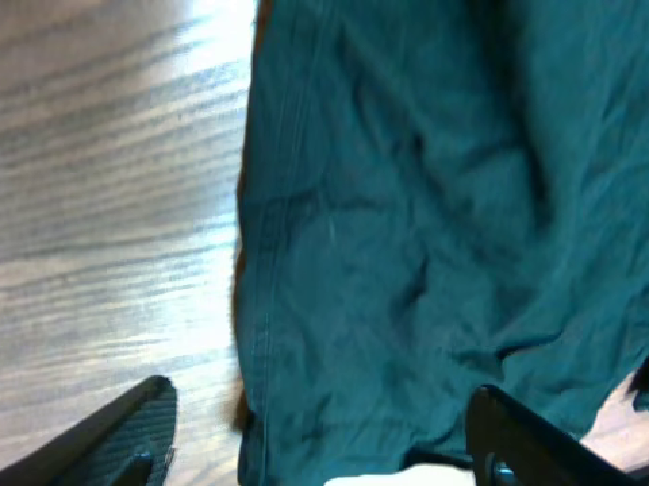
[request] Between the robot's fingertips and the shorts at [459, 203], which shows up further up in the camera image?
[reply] The shorts at [459, 203] is further up in the camera image.
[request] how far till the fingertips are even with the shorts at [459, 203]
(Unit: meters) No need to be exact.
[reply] In the gripper's forward direction, the gap from the tips to the shorts at [459, 203] measures 0.12 m.
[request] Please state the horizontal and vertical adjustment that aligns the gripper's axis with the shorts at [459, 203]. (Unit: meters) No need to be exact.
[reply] Aligning the claw with the shorts at [459, 203] in the tool frame takes 0.06 m to the right and 0.00 m up.
